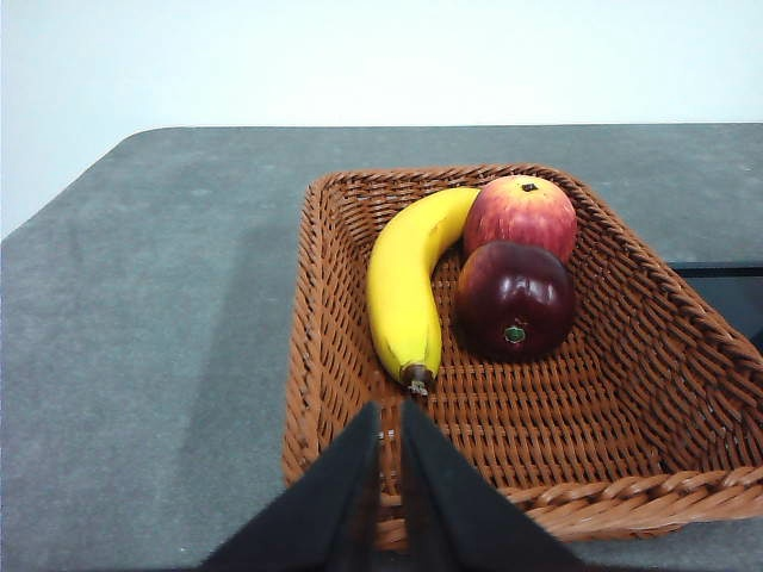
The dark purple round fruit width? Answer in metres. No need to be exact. 0.06 m
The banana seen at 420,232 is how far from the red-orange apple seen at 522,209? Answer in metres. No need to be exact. 0.06 m
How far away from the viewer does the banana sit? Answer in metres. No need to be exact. 0.34 m
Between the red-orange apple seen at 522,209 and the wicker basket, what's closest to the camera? The wicker basket
